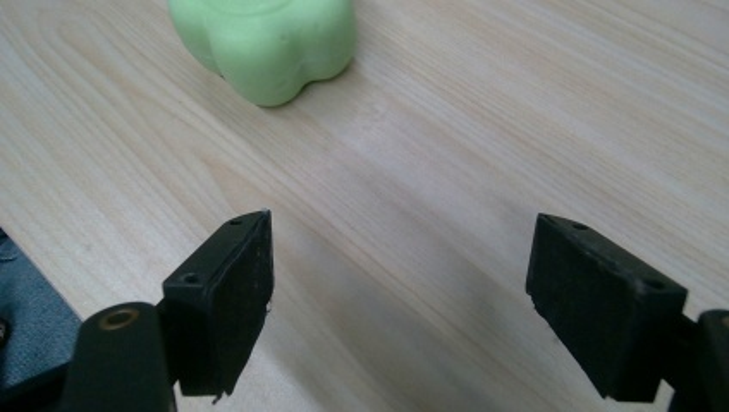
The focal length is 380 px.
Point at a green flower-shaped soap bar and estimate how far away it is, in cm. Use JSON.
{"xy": [274, 45], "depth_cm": 12.0}
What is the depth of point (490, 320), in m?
0.121
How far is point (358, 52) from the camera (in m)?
0.155
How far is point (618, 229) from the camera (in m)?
0.128
